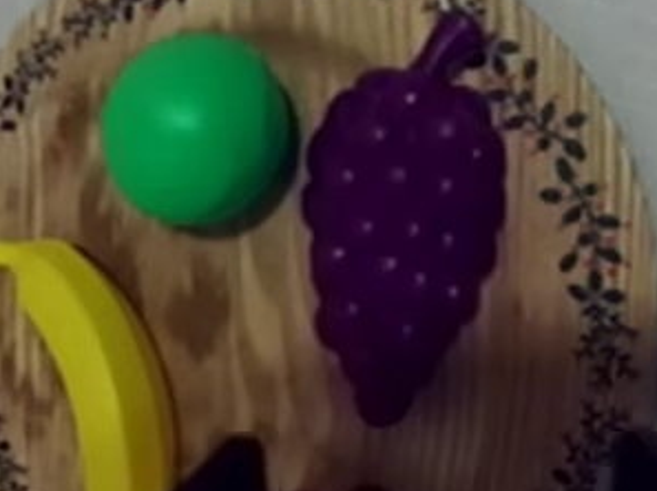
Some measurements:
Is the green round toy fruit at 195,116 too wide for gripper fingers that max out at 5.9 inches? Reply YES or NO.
NO.

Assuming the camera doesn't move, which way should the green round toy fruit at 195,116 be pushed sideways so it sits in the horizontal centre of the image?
Right.

